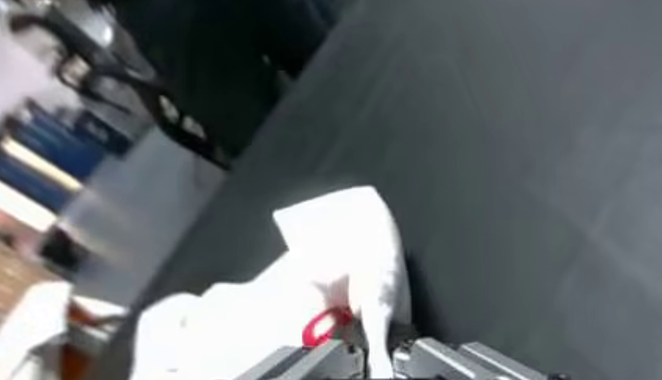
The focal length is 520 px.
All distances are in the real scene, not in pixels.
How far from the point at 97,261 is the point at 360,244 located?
4.426 m

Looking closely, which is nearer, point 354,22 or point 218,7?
point 354,22

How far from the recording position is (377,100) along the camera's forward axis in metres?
0.435

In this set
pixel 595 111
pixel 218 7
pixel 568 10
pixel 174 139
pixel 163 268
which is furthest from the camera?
pixel 174 139

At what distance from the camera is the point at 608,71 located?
264mm

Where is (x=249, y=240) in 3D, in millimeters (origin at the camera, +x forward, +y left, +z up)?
(459, 72, -45)

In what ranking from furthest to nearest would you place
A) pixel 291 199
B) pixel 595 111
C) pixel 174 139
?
1. pixel 174 139
2. pixel 291 199
3. pixel 595 111

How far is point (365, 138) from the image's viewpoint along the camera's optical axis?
413 mm

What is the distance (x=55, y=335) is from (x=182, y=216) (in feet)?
8.296

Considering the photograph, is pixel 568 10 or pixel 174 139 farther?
pixel 174 139

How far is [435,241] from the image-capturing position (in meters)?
0.288

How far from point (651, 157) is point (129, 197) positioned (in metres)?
4.886

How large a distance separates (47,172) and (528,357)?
687.5 centimetres

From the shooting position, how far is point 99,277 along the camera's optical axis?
3949 millimetres

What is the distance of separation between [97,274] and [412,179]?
13.680ft

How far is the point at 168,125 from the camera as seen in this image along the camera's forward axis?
64.38 inches

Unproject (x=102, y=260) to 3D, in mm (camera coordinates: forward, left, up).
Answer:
(4140, 1817, -562)

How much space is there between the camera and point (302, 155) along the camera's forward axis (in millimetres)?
478

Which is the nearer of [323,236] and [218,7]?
[323,236]

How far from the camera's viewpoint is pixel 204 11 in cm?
101.9

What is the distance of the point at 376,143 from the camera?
39.7cm

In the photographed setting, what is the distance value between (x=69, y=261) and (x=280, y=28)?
14.497 ft

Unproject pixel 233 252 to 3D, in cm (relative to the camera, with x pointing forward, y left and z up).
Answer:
(46.7, 8.7, -5.7)
